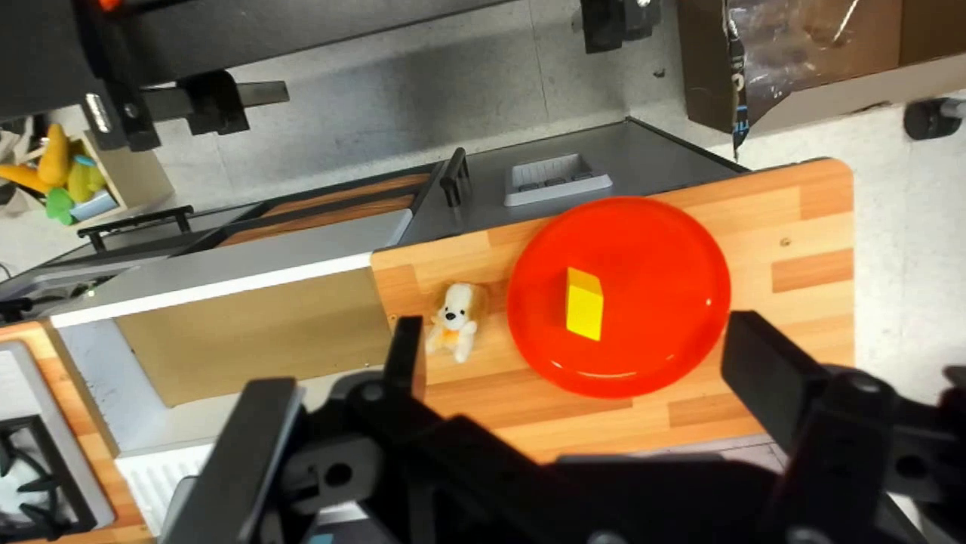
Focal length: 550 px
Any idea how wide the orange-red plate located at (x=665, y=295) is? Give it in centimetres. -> about 18.1 centimetres
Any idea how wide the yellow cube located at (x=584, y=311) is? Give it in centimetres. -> about 2.8 centimetres
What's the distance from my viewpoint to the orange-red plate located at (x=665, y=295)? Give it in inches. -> about 18.3 inches
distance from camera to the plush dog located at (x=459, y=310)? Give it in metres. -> about 0.458 metres
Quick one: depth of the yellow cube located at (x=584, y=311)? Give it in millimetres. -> about 432 millimetres
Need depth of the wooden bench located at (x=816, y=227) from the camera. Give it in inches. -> about 17.3 inches
